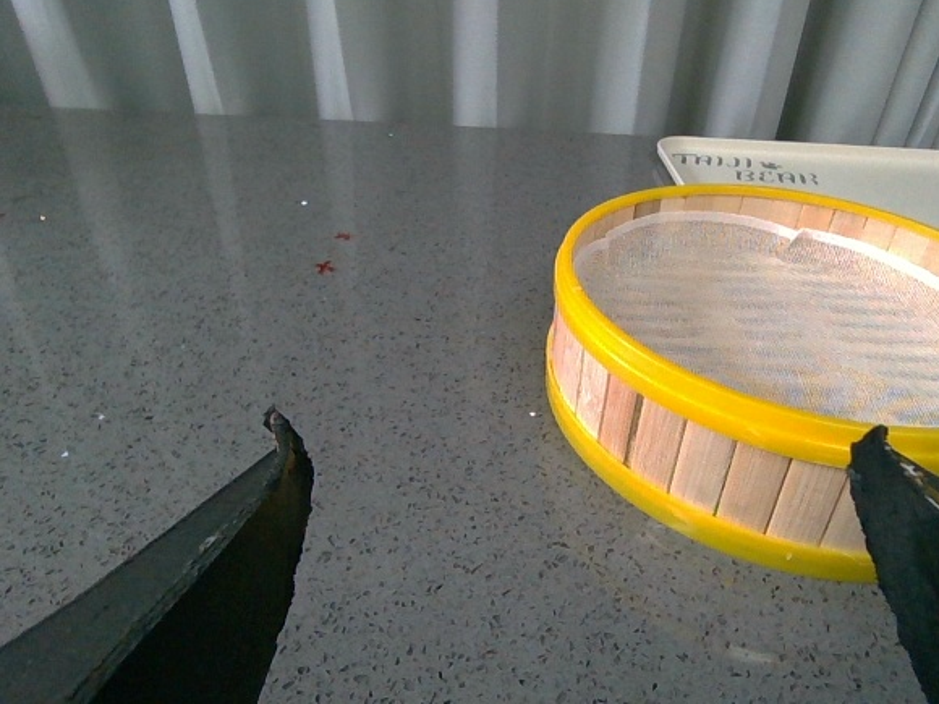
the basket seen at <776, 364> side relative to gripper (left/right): right
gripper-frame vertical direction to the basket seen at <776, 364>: down
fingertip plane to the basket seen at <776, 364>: 6.5 inches
